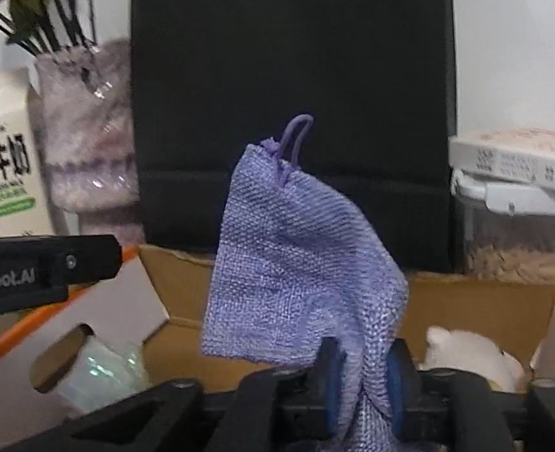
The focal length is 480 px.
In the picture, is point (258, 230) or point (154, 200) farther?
point (154, 200)

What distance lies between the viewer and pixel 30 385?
0.27 metres

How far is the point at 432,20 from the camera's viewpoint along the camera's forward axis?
249 millimetres

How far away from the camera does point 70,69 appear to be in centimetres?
36.7

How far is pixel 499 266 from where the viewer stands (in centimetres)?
30.6

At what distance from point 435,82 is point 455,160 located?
63mm

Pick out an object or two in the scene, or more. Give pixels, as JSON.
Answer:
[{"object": "purple woven pouch", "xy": [297, 262]}]

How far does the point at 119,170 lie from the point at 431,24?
0.28m

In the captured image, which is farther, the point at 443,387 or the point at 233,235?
the point at 233,235

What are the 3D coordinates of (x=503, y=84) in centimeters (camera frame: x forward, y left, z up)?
(35.4, -18.4, 12.0)

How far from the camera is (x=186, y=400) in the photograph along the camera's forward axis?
0.273ft

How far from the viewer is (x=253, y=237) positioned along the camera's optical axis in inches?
6.43

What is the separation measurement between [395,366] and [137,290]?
1.010ft

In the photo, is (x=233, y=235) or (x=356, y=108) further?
(x=356, y=108)

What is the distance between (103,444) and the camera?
67mm

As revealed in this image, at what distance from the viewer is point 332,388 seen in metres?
0.10

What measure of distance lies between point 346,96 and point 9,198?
33.1 cm

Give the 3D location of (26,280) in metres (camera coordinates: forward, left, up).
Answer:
(0.115, 0.068, -0.014)
